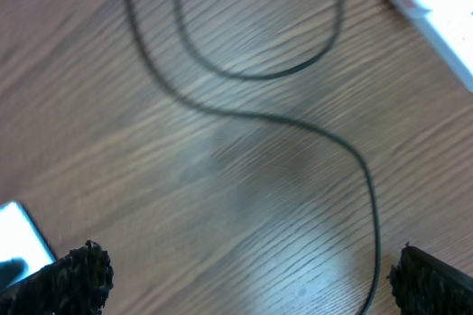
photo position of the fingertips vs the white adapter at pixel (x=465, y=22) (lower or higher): lower
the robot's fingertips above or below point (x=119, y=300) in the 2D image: above
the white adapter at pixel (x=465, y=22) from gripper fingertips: 0.309 m
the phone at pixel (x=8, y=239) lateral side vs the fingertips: left
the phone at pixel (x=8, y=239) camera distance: 0.309 m
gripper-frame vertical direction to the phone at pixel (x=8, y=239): down
